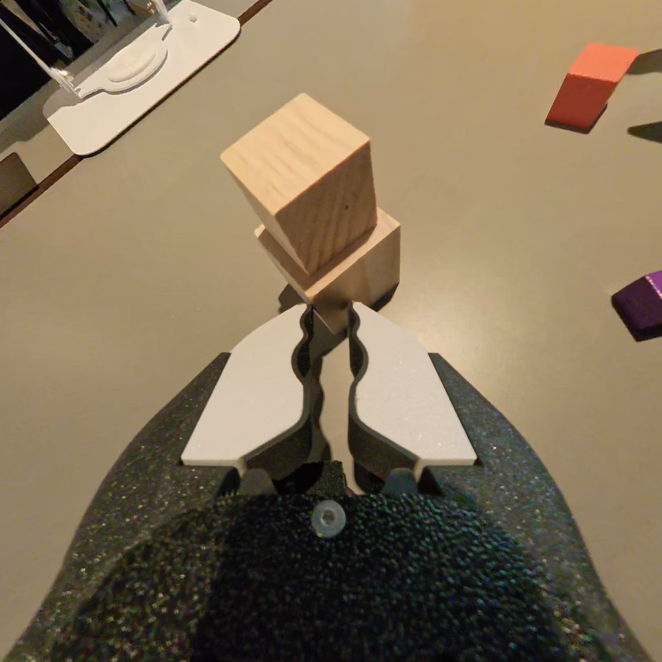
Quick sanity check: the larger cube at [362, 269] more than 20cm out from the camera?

no

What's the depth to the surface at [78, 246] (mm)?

241mm

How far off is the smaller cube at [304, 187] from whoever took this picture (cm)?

8.3cm

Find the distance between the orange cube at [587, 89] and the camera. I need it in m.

0.155m

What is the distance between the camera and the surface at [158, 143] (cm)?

26.6cm

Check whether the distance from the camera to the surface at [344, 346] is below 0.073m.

no

